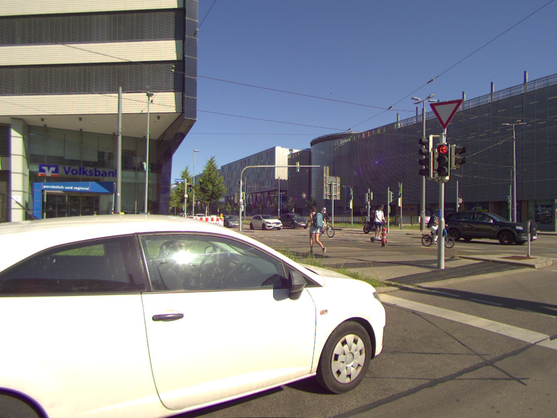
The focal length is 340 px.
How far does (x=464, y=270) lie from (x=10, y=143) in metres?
31.7

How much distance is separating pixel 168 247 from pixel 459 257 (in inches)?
403

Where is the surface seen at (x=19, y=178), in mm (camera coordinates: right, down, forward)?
(-20563, -2341, 26617)

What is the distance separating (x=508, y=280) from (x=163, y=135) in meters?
31.1

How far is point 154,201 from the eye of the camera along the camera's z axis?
110 ft

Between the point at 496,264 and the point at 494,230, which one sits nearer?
the point at 496,264

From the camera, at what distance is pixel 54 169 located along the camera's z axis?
29.2m

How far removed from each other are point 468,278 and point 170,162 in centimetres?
2821

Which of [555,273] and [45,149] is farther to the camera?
[45,149]

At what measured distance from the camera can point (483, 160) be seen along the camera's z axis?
6435 cm

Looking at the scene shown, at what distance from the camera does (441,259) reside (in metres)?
10.4

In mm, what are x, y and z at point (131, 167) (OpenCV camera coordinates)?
(-14078, -3787, 32409)

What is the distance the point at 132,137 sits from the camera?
32.9 m

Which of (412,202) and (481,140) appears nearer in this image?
(481,140)

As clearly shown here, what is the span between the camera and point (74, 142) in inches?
1195

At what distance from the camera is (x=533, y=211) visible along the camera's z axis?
188ft

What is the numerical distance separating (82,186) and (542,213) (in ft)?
214

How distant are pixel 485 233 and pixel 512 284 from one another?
44.7 feet

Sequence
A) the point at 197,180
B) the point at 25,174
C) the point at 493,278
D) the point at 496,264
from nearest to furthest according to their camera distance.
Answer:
the point at 493,278
the point at 496,264
the point at 25,174
the point at 197,180

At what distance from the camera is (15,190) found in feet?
87.2

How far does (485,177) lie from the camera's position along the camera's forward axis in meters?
63.6

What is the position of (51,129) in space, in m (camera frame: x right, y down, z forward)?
(-19.91, -6.66, 29.55)

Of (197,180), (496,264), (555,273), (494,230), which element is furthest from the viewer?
(197,180)
